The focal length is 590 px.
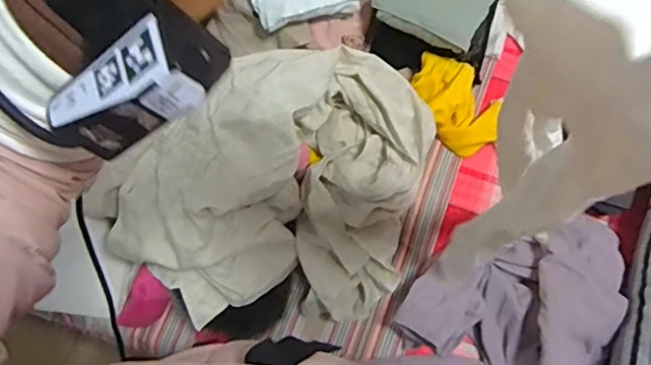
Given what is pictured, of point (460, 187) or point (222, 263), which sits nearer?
point (222, 263)

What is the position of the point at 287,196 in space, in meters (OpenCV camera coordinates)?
(-0.060, 0.021, 0.910)

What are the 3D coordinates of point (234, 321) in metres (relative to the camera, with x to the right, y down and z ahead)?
(-0.134, 0.206, 0.866)

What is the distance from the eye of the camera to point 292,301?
36.58 inches

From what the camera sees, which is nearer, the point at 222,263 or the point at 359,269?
the point at 222,263

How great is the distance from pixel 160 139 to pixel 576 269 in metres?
0.642

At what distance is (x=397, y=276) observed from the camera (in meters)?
0.924

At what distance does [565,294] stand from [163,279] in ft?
1.906

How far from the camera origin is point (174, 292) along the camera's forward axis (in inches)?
33.58

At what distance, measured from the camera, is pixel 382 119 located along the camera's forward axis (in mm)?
876

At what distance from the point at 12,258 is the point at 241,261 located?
595 mm

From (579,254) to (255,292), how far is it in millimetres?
485

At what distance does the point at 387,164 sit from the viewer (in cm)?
89.0

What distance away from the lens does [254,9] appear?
3.118ft

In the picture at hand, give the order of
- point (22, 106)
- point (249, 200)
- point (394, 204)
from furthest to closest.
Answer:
point (394, 204)
point (249, 200)
point (22, 106)

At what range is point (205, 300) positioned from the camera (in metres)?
0.849

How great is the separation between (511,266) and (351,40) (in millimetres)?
463

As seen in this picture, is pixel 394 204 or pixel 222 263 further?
pixel 394 204

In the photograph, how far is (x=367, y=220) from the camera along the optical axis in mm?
906

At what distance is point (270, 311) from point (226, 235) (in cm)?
14.8

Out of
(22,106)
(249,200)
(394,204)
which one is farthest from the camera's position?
(394,204)

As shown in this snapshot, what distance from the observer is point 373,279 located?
927 mm

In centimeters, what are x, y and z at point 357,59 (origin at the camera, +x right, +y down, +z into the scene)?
(4.7, -18.5, 88.2)
